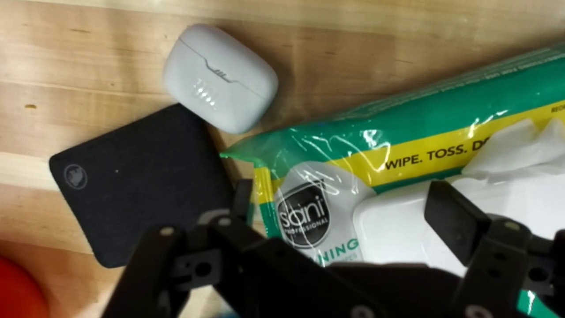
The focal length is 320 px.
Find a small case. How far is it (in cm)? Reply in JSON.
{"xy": [220, 80], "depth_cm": 17.7}
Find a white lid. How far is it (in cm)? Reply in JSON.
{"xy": [393, 221], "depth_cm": 15.6}
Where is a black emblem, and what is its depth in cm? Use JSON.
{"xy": [304, 214], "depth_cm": 16.1}
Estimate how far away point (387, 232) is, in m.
0.158
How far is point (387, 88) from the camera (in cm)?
19.6
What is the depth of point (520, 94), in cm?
14.3
